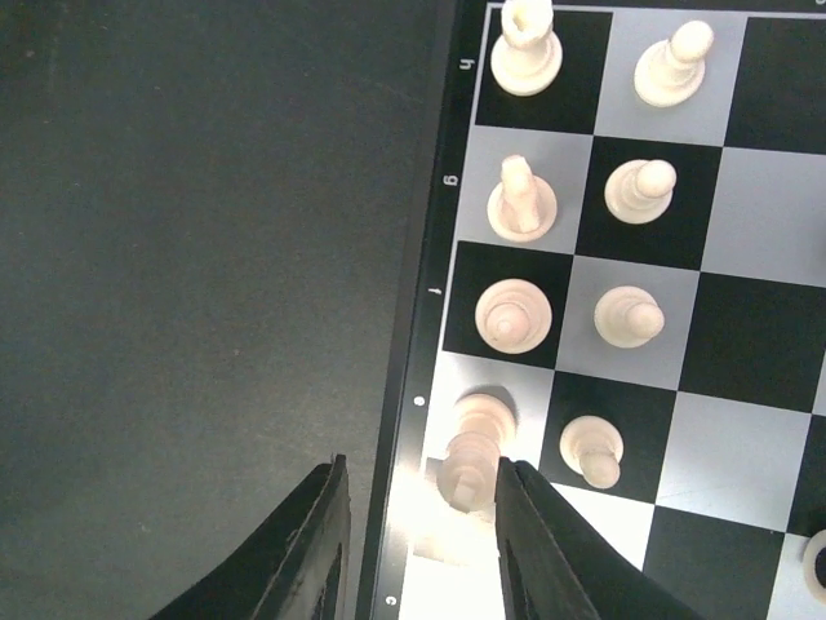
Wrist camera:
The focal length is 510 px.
Where does the board at (715, 506) sit laterally compared with the fingertips?
77 mm right
To center the gripper's aim on the board at (715, 506), which vertical direction in the camera picture?
down
Measured only along the gripper's pointing direction, how far away from the fingertips is the board at (715, 506)?
26 mm
